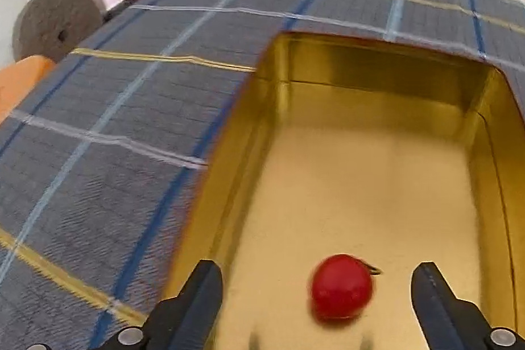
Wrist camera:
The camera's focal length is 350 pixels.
The red tomato has a width of 0.03 metres.
